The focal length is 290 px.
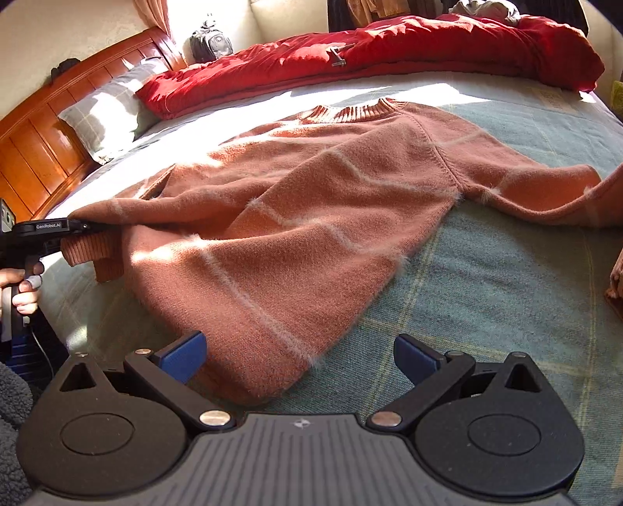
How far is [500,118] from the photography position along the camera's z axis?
1.109 ft

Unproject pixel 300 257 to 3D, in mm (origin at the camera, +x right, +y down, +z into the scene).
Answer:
(-1, -9, 239)

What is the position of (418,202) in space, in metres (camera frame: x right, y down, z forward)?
(0.108, -0.061, 0.249)

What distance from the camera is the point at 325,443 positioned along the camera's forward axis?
0.050 m

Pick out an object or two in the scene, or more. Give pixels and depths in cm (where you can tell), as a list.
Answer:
- checked pillow [109, 113]: 98.0 cm
- rust-orange sweater [312, 218]: 26.9 cm
- rumpled red quilt [389, 51]: 57.2 cm
- glossy wooden headboard [43, 136]
- bed [506, 280]: 18.8 cm

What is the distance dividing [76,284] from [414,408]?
53.0 centimetres

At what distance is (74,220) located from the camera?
28.5 centimetres

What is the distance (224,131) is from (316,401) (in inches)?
25.51

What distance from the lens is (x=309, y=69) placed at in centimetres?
70.0

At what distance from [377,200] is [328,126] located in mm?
221

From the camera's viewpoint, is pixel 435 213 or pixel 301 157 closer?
pixel 435 213

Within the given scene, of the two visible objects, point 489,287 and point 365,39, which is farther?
point 365,39

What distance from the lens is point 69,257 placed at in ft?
0.958

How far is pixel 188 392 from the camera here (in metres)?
0.067

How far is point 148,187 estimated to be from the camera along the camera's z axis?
0.516 meters

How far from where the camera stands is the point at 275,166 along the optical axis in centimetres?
38.4

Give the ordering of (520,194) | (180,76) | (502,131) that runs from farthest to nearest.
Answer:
(180,76)
(502,131)
(520,194)

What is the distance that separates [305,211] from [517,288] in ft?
0.669
